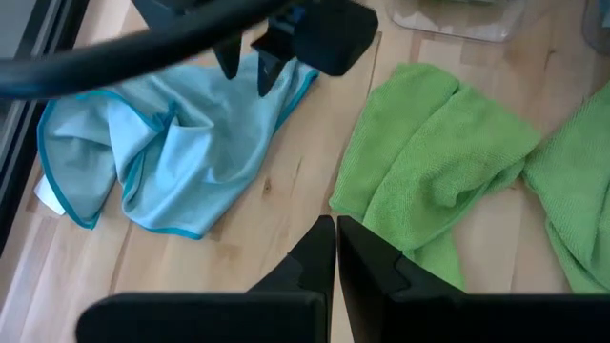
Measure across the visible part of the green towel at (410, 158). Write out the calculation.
True size ~ 13.6 cm
Edges: (354, 129), (482, 195)
Size in the image = sqrt((482 - 354)**2 + (195 - 129)**2) = 144 px
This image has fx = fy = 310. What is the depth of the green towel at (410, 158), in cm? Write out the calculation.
Distance from the camera = focal length * true size / size in the image = 310 * 13.6 / 144 = 29.3 cm
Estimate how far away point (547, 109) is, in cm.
31.9
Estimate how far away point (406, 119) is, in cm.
30.5
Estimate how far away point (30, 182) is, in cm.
35.3
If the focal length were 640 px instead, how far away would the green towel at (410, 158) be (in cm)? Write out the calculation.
Distance from the camera = focal length * true size / size in the image = 640 * 13.6 / 144 = 60.4 cm
